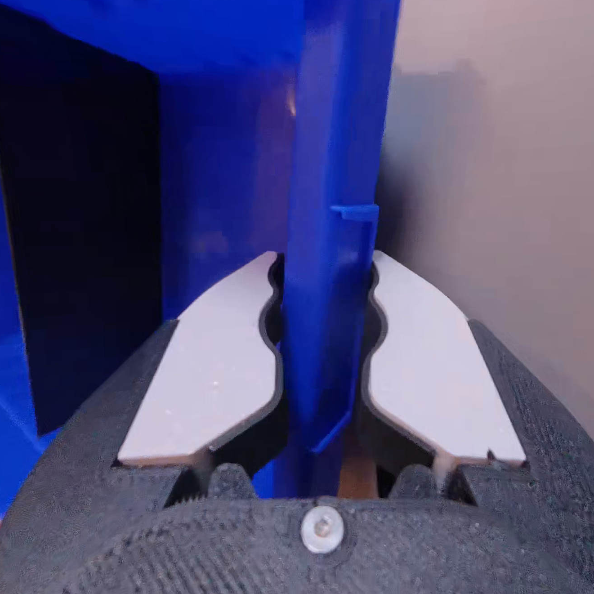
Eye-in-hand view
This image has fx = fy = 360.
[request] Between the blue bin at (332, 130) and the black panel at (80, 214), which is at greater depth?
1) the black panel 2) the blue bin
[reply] 1) the black panel
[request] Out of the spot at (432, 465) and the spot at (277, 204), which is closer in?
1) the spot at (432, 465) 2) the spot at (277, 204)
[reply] 1) the spot at (432, 465)
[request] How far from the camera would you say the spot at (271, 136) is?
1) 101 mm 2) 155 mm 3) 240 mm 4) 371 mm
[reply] 2) 155 mm
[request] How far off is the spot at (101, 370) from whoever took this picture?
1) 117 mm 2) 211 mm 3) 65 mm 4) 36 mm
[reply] 2) 211 mm
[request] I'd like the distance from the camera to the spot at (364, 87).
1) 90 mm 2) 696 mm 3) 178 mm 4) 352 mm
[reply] 1) 90 mm
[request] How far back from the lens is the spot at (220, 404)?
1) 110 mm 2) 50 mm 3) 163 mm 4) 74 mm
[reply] 4) 74 mm
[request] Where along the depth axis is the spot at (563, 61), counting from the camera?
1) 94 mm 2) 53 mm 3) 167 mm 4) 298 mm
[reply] 1) 94 mm
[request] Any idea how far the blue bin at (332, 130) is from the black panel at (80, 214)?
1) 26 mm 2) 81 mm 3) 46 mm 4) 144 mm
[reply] 4) 144 mm
